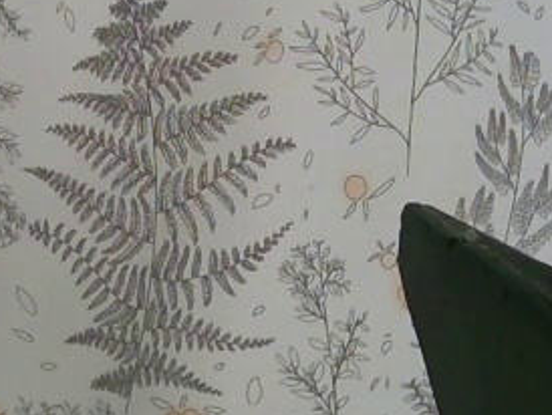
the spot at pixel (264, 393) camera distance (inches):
11.9
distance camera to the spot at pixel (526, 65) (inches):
11.2
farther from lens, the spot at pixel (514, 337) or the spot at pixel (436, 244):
spot at pixel (436, 244)
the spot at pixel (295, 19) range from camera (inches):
11.2
